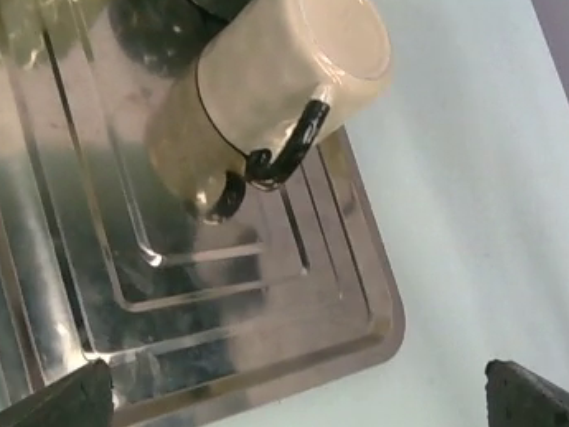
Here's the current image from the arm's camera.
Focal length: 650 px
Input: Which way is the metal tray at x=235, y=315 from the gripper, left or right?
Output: left
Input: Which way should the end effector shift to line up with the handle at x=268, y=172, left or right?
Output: left
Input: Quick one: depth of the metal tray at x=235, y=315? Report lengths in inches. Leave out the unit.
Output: 14.2
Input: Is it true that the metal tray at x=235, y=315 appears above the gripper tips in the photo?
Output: yes
